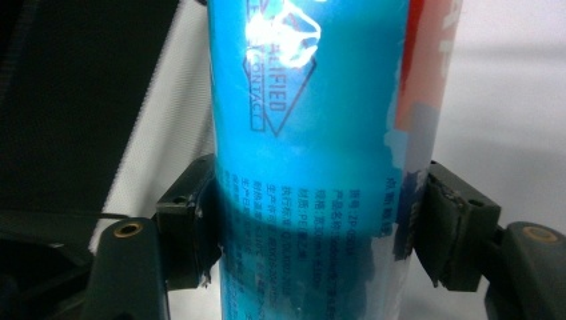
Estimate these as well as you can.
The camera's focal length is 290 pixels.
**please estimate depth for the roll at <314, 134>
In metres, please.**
0.056 m.

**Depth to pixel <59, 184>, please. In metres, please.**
0.330 m.

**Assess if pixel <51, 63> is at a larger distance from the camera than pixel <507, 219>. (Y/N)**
Y.

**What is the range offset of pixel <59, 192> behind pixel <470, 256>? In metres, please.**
0.264 m.

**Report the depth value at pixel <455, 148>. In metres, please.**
0.171 m.

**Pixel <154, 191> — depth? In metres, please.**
0.357 m.

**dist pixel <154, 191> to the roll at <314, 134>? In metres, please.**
0.346 m.

